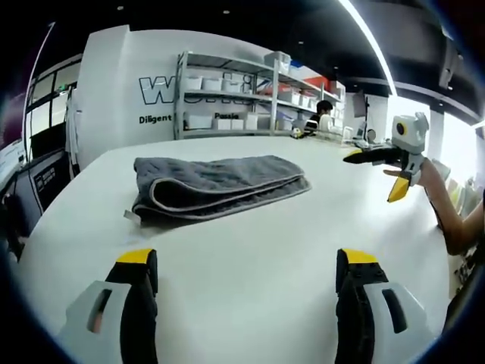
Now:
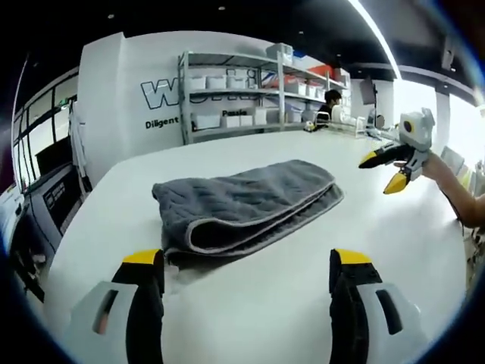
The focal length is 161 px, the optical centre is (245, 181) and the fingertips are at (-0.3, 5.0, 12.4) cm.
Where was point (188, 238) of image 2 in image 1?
[152, 192]
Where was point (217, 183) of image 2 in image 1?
[189, 164]
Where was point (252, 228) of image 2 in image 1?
[210, 197]
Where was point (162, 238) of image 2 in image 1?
[135, 200]
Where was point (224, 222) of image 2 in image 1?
[183, 184]
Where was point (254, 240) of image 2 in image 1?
[211, 208]
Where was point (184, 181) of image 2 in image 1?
[162, 159]
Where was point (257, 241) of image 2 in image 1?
[214, 210]
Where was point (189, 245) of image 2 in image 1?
[152, 199]
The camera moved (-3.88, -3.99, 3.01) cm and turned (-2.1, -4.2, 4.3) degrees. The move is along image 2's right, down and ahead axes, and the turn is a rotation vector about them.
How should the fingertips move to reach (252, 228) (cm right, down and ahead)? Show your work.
Match in image 1: (210, 197)
Lens distortion: small
With the camera's turn undone = (210, 197) rotated by (2.1, 4.2, -4.3) degrees = (223, 193)
Parallax in y = 193 - 228 = -35 px
Pixels from centre = 193 - 181 = 12 px
Depth = (focal length × move down - pixels from centre × move ahead) / parallax = (161 × (-3.99) - 12 × 3.01) / (-35) = (-642.39 - 36.12) / (-35) = -678.51 / (-35) = 19.4 cm
Right of the camera = (x - centre x) × depth / focal length = (252 - 245) × 19.4 / 161 = 0.8 cm
Down from the camera = (y - centre y) × depth / focal length = (228 - 181) × 19.4 / 161 = 5.7 cm
From the fingertips = (right, down, depth) - fingertips = (0.8, 5.7, 19.4) - (-0.3, 5.0, 12.4) = (1.1, 0.7, 7.0) cm
Between the fingers? no
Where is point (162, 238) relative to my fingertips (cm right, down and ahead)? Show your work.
Match in image 1: (135, 200)
Lens distortion: too large to triangulate
Depth ≈ 17.6 cm
Right of the camera ≈ -10.6 cm
Down from the camera ≈ 7.2 cm
From the fingertips = (right, down, depth) - fingertips = (-10.6, 7.2, 17.6) - (-0.3, 5.0, 12.4) = (-10.3, 2.2, 5.2) cm
Between the fingers? no
